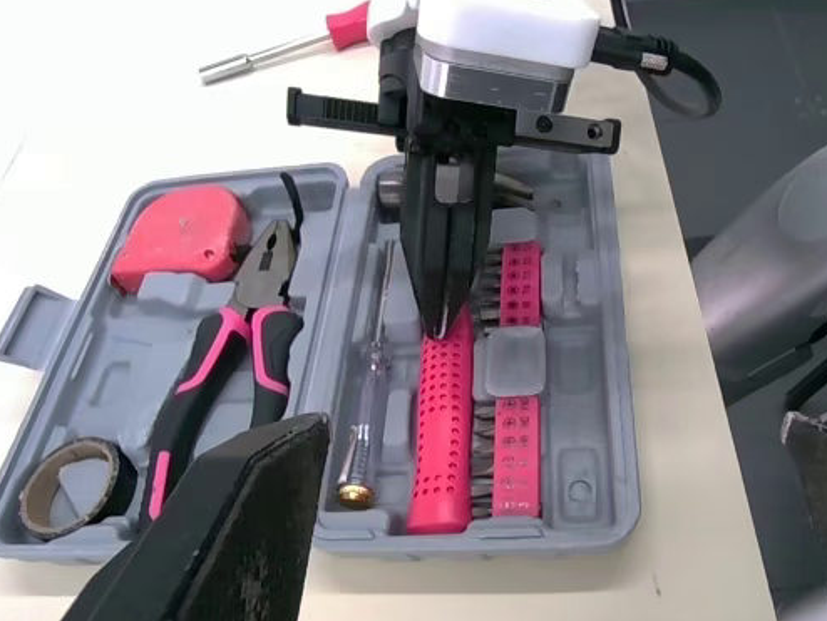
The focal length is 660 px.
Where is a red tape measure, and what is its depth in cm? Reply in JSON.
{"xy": [174, 236], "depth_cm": 31.4}
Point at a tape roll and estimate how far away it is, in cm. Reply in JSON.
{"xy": [66, 487], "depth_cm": 25.3}
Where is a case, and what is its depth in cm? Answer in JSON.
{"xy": [610, 437], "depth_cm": 23.2}
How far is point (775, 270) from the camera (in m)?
0.394
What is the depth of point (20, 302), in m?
0.287
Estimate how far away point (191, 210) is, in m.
0.322
